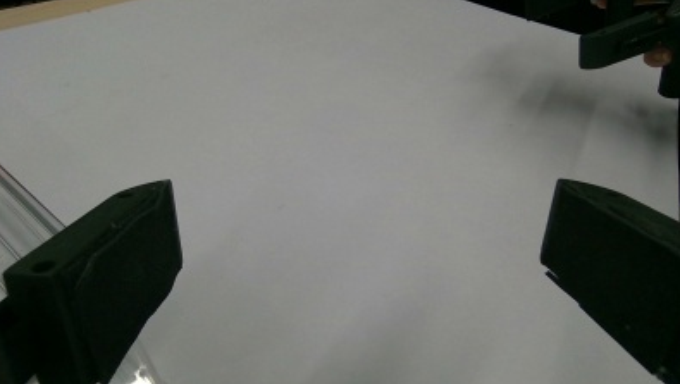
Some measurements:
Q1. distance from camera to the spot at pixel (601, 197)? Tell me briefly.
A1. Depth: 7.9 centimetres.

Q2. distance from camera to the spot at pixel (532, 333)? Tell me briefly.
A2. Depth: 17.4 centimetres.

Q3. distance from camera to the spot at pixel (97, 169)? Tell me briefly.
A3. Depth: 21.0 centimetres.

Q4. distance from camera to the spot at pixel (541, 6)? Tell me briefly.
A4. Depth: 31.6 centimetres.

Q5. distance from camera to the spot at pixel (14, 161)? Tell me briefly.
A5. Depth: 20.6 centimetres.

